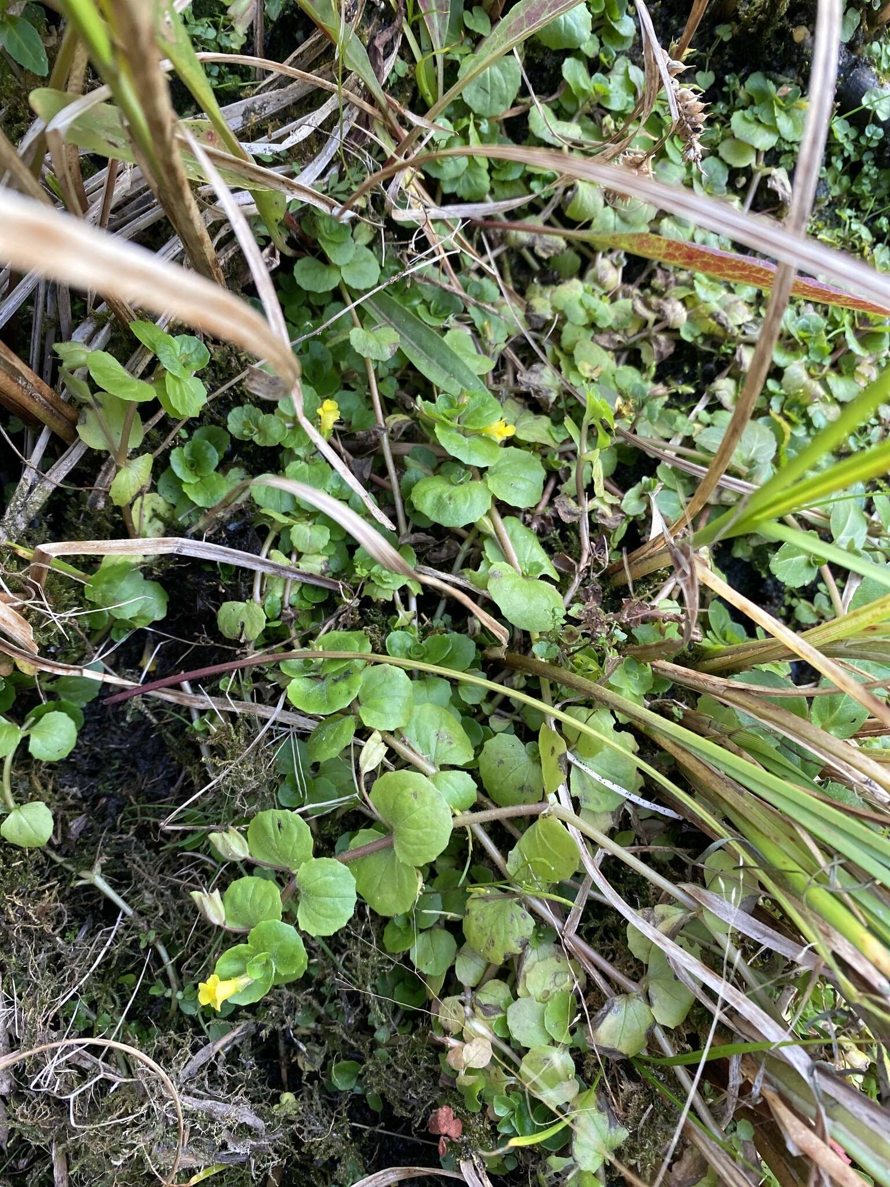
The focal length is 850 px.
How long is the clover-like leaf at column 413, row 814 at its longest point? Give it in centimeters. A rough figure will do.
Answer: 3 centimeters.
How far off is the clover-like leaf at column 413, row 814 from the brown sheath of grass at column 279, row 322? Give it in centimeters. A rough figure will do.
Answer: 13 centimeters.
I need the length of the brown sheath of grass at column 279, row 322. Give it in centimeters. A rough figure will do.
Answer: 9 centimeters.
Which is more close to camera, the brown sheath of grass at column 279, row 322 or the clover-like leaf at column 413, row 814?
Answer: The brown sheath of grass.
